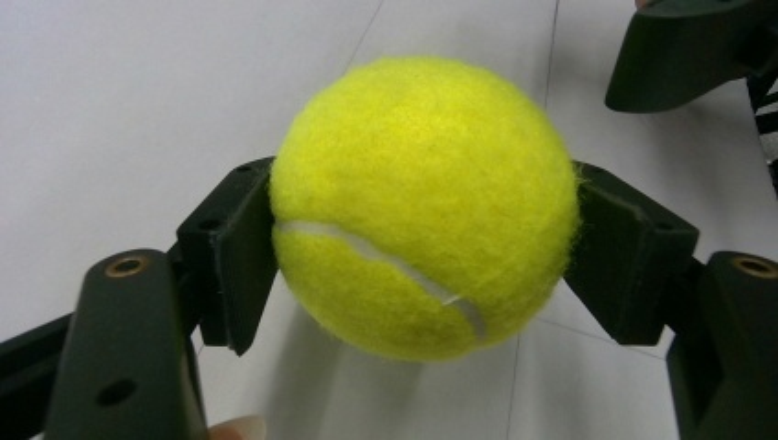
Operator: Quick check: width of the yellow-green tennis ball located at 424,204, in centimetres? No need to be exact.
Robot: 5 centimetres
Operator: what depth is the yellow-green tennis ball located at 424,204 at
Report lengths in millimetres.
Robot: 55 millimetres
